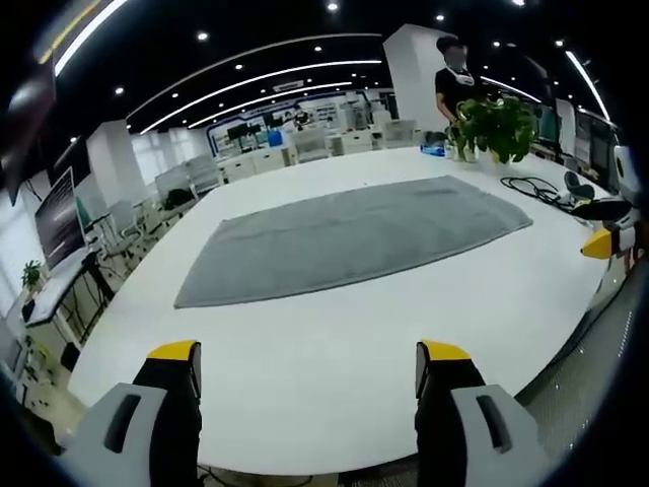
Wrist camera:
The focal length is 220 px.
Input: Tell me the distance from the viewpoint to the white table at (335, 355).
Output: Around 19.3 cm
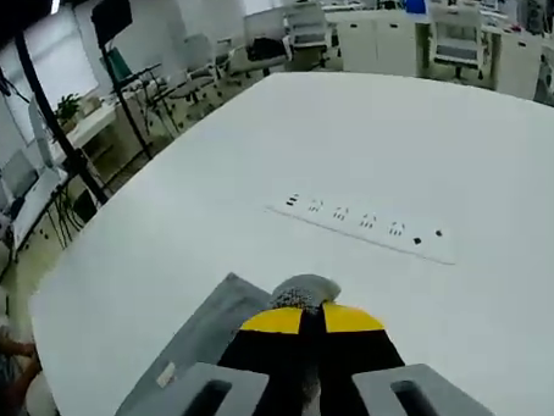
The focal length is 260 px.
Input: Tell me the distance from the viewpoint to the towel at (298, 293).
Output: Around 12.8 cm
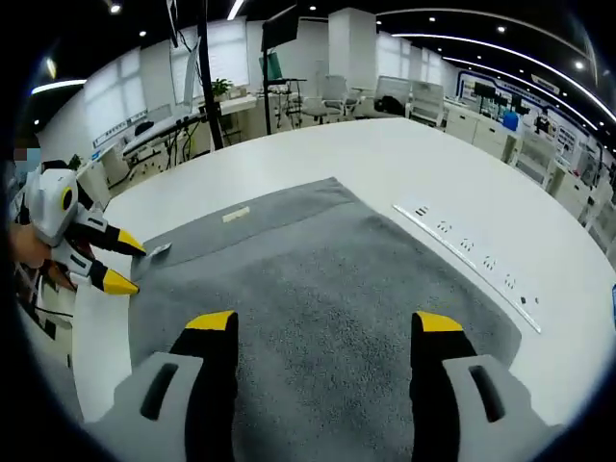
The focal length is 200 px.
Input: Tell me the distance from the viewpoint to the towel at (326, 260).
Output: Around 21.5 cm
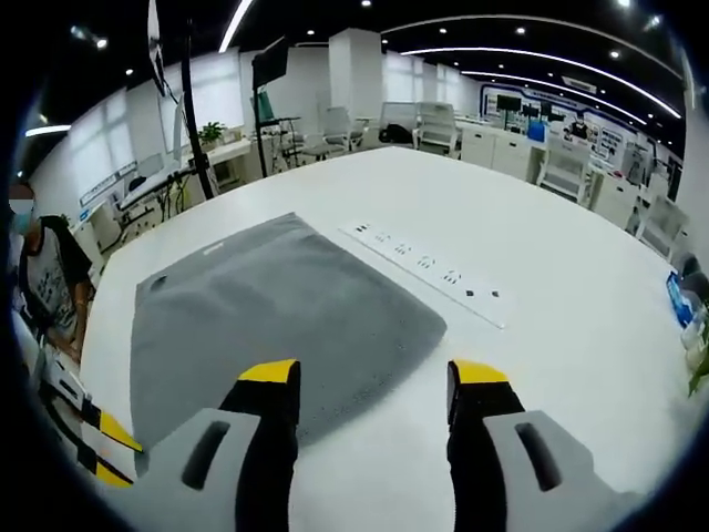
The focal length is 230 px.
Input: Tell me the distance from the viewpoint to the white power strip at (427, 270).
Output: Around 29.0 cm
